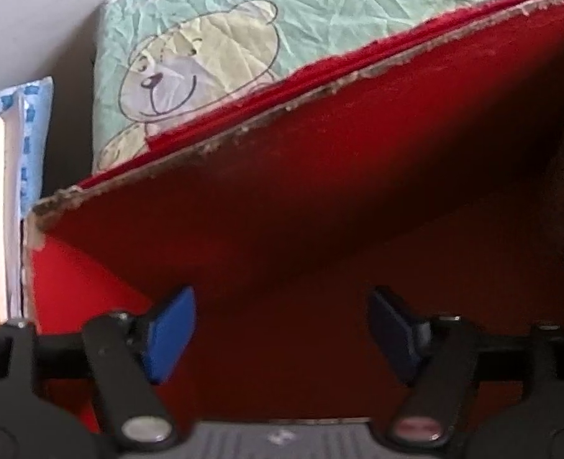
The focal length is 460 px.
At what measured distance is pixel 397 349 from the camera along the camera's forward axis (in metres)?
0.12

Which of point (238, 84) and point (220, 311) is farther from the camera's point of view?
point (238, 84)

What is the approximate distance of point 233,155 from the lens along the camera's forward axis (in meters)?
0.15

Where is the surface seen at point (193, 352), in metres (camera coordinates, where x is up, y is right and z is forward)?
(-0.069, -0.049, 0.248)

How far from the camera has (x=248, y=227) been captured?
0.19m

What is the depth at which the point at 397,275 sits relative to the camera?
0.24 metres

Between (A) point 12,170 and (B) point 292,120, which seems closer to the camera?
(B) point 292,120

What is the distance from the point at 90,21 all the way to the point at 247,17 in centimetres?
24.4

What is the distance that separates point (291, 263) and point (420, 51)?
128mm

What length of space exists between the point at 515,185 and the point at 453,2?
0.597 feet

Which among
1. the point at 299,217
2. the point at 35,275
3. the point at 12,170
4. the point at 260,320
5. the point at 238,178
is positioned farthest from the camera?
the point at 12,170

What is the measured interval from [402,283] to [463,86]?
114mm

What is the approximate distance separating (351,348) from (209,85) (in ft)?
0.76

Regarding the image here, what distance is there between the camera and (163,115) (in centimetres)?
34.8

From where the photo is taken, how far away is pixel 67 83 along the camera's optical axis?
1.809ft

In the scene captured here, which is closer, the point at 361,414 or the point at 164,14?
the point at 361,414

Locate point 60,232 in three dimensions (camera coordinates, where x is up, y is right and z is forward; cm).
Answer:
(-0.2, -8.1, 15.5)

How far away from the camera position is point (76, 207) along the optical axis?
0.15 meters

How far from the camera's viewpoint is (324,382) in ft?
0.74

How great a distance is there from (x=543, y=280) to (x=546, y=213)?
0.115ft

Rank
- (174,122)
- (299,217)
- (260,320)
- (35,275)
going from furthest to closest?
(174,122) → (260,320) → (299,217) → (35,275)

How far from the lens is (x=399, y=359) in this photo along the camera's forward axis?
0.373 ft

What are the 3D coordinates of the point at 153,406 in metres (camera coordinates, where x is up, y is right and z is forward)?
(-0.029, -0.020, 0.069)
